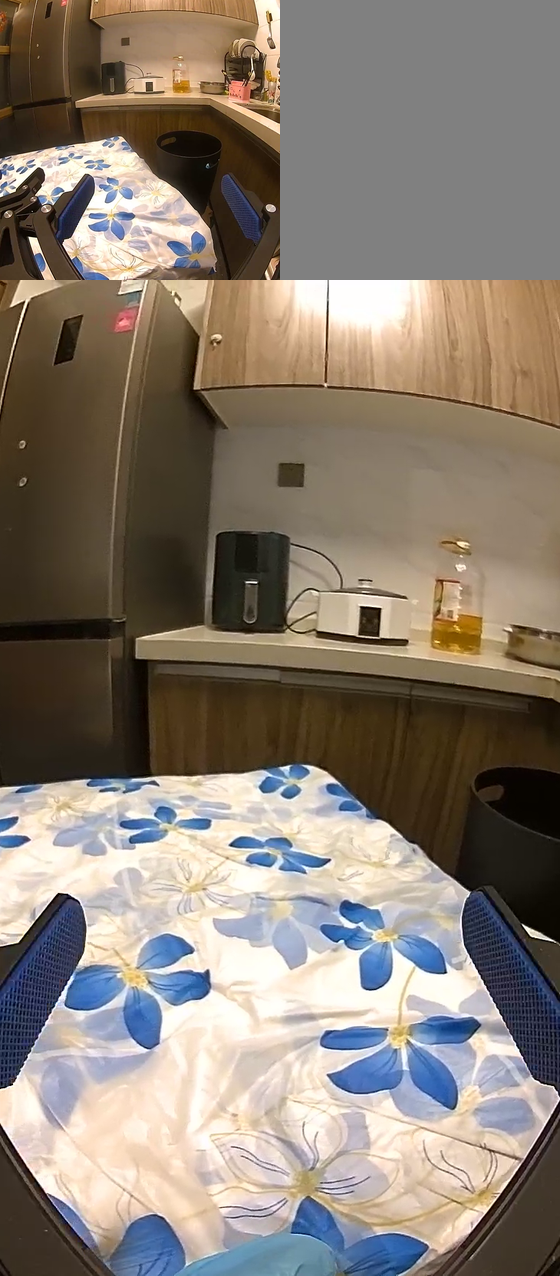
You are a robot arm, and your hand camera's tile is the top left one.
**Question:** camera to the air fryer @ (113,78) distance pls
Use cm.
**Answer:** Roughly 126.2 cm.

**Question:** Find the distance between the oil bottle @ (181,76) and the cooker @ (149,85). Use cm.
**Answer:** Roughly 29.5 cm.

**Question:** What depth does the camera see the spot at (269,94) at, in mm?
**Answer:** Roughly 825 mm.

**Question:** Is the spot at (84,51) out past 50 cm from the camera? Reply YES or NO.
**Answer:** YES.

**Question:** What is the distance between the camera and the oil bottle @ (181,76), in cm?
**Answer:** Roughly 122.4 cm.

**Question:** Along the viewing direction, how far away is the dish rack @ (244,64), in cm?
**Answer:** Roughly 104.2 cm.

